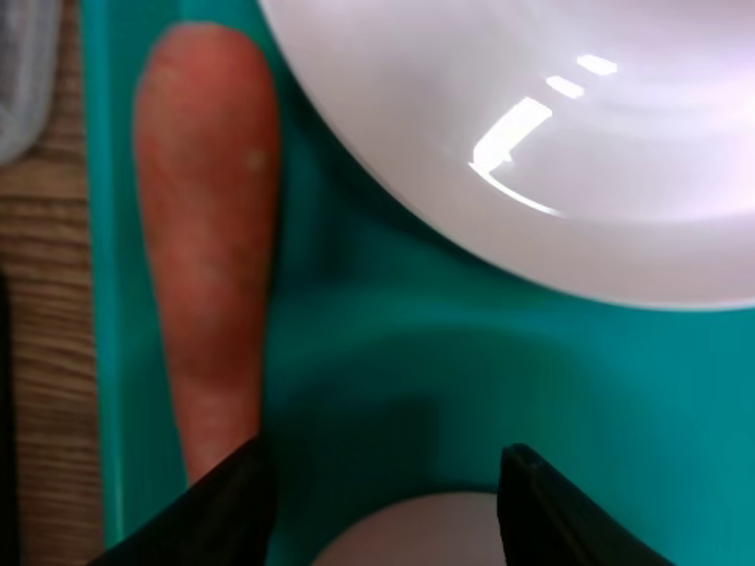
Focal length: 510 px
Operator: How much do the fingers need to go left or right to get in line with the white bowl at x=637, y=143?
A. right by 0.06m
B. left by 0.06m
Robot: A
Operator: Teleop check: in the wrist view, should I jog up or down to line up with the white bowl at x=637, y=143, and how far?
A. up by 0.05m
B. down by 0.05m
Robot: A
Operator: I'm trying to aim at the carrot at x=205, y=123 — tell me the sideways and up/down shift.
A. left by 0.04m, down by 0.06m
B. right by 0.04m, up by 0.06m
C. left by 0.04m, up by 0.06m
D. right by 0.04m, down by 0.06m
Robot: C
Operator: Quick check: fingertips to the white bowl at x=637, y=143, along the approach axis, how far?
A. 0.05m
B. 0.02m
C. 0.11m
Robot: A
